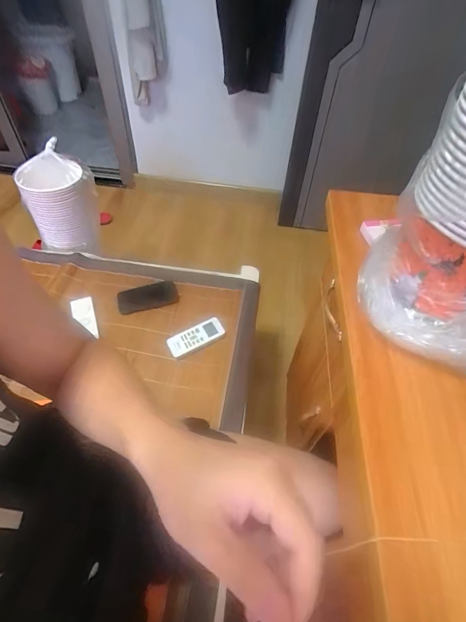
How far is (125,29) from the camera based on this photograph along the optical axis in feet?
4.705

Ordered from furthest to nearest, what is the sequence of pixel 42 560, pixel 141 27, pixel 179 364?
pixel 141 27, pixel 179 364, pixel 42 560

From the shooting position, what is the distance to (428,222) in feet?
1.032

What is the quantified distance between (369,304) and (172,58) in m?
1.820

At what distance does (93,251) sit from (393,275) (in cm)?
85.4

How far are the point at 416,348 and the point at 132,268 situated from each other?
777 millimetres

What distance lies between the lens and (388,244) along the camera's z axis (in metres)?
0.403

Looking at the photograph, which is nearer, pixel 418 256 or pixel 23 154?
pixel 418 256

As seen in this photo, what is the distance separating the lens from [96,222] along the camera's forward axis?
967mm

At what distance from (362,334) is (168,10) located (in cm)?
167.5

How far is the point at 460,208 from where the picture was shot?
28.8 centimetres

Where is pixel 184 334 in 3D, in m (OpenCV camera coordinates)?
(-0.113, 0.055, 0.774)

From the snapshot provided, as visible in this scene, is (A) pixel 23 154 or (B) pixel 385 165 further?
(A) pixel 23 154

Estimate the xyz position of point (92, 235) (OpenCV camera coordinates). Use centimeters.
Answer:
(-40.7, -21.8, 96.6)

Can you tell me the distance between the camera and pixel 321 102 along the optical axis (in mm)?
835

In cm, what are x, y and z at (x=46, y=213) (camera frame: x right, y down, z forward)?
(-51.5, -27.0, 92.3)

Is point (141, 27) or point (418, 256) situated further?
point (141, 27)

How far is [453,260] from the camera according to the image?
0.325m

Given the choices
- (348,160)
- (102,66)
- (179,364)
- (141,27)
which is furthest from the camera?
(102,66)

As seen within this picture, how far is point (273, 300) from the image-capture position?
1967 millimetres

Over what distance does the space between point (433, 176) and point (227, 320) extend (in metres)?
0.627

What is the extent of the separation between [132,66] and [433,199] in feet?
5.550

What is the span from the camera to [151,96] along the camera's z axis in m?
1.569
